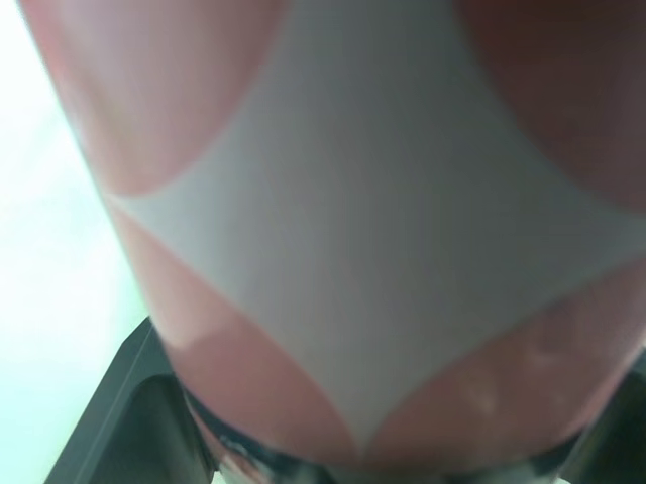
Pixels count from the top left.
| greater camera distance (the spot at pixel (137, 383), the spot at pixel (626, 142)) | the spot at pixel (137, 383) |
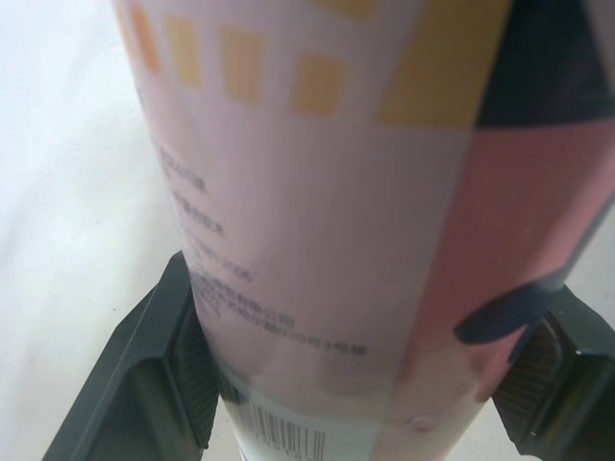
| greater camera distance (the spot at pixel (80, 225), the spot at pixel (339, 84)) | the spot at pixel (80, 225) |
